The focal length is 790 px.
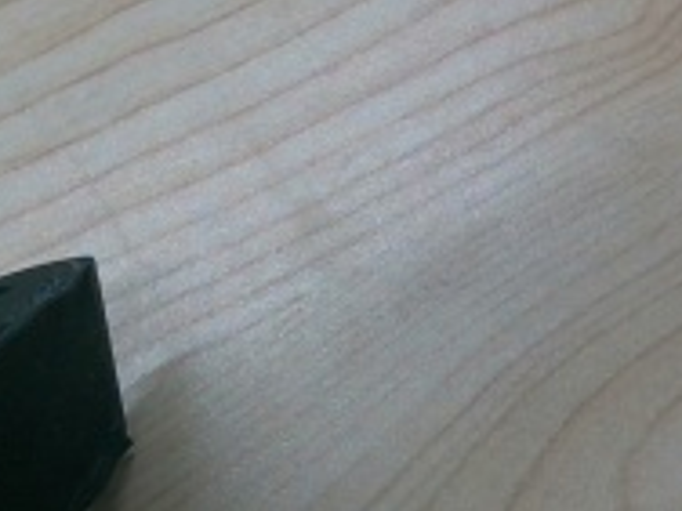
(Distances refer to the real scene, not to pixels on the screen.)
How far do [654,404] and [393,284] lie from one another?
3.7 centimetres

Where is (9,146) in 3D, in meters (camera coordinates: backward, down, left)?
(-0.122, -0.015, 0.047)

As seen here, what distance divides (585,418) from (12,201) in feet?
0.275

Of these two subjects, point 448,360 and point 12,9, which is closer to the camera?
point 448,360

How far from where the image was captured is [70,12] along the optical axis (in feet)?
0.432

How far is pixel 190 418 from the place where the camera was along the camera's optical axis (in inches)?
3.98

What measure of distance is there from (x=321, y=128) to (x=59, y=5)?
0.047 m

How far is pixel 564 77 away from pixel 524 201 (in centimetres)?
2.2

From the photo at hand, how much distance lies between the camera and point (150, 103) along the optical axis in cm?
12.3

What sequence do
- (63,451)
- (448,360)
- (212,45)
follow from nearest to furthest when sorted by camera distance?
(63,451)
(448,360)
(212,45)

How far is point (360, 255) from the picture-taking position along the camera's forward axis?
0.108 m

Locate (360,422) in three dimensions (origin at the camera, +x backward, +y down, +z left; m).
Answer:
(-0.098, 0.021, -0.003)

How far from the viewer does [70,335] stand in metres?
0.082

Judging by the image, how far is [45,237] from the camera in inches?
4.53

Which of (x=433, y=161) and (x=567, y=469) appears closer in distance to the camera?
(x=567, y=469)

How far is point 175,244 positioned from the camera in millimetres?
112

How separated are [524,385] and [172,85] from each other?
6.9 cm

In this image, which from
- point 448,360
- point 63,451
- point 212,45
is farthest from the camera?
point 212,45

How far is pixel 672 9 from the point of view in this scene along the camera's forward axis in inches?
4.75

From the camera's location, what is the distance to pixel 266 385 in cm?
10.2

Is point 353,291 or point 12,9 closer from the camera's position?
point 353,291

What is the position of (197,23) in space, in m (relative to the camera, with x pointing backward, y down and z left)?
(-0.129, -0.035, 0.021)

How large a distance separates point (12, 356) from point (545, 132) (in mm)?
76
